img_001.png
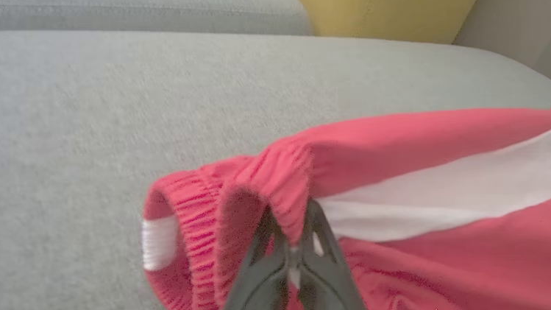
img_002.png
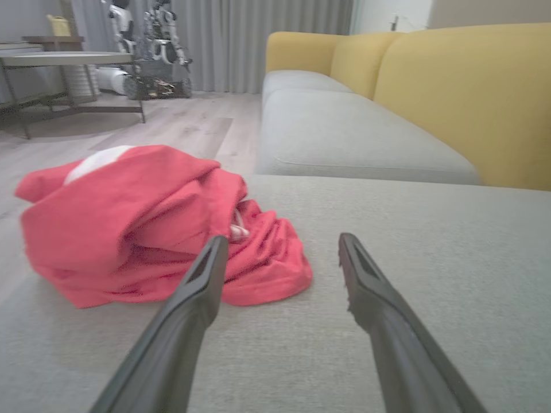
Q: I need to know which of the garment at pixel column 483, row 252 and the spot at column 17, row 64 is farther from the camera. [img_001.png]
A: the spot at column 17, row 64
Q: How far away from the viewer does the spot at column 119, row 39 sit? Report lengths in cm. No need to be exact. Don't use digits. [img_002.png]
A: three hundred three centimetres
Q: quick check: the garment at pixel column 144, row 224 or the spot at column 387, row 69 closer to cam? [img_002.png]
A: the garment at pixel column 144, row 224
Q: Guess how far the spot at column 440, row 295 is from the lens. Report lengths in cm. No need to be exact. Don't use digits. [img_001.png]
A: thirteen centimetres
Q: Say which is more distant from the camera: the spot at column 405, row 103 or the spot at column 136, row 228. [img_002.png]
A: the spot at column 405, row 103
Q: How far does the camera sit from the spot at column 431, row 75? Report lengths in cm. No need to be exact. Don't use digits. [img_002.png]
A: one hundred two centimetres
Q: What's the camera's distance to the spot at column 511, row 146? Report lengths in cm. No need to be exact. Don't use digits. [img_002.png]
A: sixty-six centimetres
